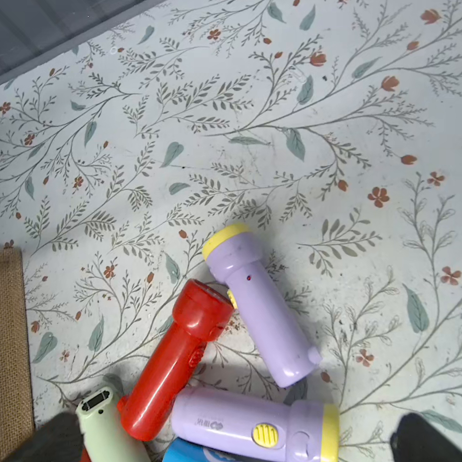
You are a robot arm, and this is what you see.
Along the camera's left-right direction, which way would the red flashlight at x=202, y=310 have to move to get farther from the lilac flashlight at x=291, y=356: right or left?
left
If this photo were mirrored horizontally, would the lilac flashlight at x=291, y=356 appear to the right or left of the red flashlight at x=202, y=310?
left
